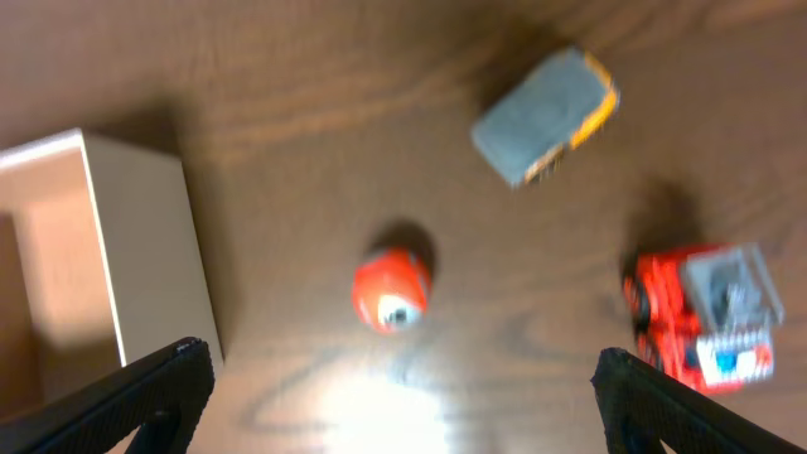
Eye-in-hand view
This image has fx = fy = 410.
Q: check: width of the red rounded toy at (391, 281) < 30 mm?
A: No
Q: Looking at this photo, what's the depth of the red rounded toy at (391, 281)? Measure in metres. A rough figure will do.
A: Approximately 0.28 m
